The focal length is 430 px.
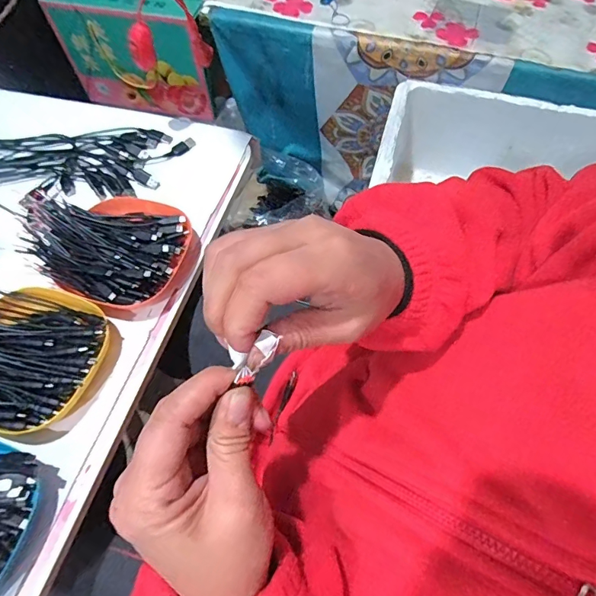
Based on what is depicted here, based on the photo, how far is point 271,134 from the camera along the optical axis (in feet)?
3.003

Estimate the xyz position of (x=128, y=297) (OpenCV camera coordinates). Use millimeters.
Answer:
(-173, -1, 457)

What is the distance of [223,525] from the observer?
200 millimetres

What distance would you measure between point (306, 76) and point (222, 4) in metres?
0.177

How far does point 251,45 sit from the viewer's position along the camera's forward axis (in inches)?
28.97

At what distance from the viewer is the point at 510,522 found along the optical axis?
0.200m

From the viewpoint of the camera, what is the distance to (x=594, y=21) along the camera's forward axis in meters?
0.668

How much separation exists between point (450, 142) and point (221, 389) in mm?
730

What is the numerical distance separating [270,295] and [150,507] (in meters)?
0.103

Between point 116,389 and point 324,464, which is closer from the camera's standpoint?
point 324,464

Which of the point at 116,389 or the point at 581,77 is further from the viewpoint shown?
the point at 581,77

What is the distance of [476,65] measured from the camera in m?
0.653

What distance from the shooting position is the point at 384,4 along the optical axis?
69.7cm

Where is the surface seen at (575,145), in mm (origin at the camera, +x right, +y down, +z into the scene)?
(455, -249, 680)

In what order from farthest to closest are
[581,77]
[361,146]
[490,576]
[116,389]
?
[361,146] → [581,77] → [116,389] → [490,576]

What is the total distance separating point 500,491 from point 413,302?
110 millimetres

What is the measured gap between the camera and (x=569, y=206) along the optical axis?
0.283 m

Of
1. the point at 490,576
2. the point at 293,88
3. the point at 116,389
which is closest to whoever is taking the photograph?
the point at 490,576

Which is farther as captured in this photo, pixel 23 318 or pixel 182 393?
pixel 23 318

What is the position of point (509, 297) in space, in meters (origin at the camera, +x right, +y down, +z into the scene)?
(0.140, -0.001, 0.281)

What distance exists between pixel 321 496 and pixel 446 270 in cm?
16.9

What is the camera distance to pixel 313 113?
0.844 metres

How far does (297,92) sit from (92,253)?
0.522 metres
